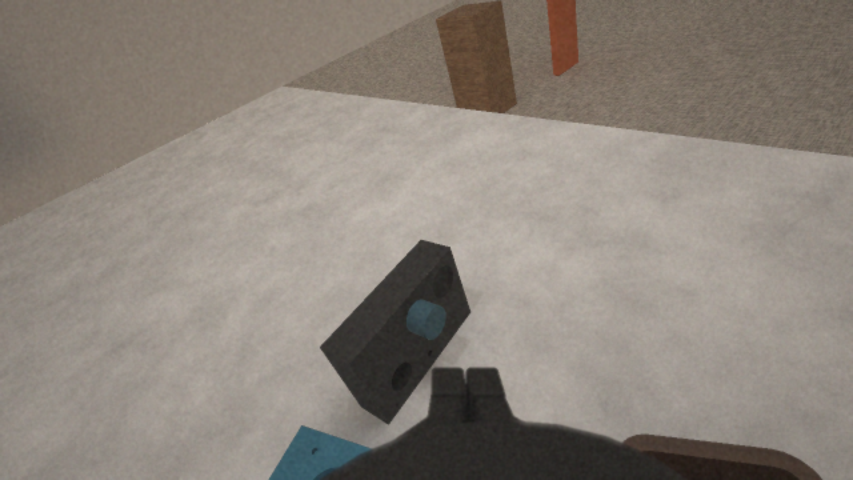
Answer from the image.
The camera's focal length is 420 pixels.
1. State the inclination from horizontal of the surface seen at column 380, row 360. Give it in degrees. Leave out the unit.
90
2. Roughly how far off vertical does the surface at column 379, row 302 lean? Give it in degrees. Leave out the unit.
90
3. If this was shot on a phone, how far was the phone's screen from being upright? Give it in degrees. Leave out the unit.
36
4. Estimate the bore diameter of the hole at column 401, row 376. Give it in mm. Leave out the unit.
22
